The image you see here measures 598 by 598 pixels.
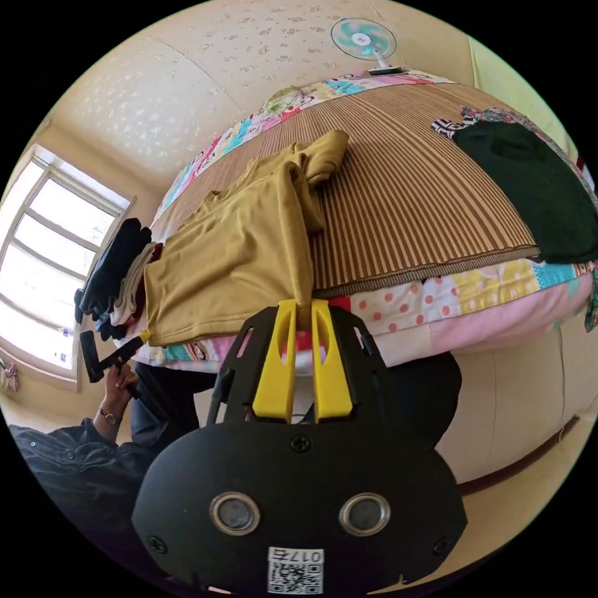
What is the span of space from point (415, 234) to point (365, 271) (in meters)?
0.073

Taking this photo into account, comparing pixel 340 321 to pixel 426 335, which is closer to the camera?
pixel 340 321

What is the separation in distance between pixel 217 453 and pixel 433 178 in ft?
1.094

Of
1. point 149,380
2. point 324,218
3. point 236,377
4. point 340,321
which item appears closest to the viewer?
point 236,377

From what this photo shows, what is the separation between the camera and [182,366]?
35.1 centimetres

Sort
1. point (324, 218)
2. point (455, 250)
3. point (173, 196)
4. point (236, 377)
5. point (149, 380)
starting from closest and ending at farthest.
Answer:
point (236, 377) → point (455, 250) → point (324, 218) → point (149, 380) → point (173, 196)

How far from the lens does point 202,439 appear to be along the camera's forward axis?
0.134ft

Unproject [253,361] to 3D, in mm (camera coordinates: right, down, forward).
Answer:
(-20, 28, 76)

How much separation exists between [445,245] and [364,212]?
108 millimetres

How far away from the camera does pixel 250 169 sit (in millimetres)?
389

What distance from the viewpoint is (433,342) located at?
0.453ft

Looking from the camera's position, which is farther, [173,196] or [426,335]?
[173,196]

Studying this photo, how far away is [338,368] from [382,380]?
20 mm

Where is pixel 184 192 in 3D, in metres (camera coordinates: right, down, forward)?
(-0.646, -0.609, 0.786)

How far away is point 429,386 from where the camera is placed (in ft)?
0.446

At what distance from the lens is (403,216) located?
180mm

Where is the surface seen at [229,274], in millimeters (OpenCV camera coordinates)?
(-104, -36, 253)

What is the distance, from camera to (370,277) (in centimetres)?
18.0

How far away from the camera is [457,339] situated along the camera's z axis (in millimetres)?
127

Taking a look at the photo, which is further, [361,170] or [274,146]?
[274,146]

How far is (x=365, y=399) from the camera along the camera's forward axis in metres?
0.060

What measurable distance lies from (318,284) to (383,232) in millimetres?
98
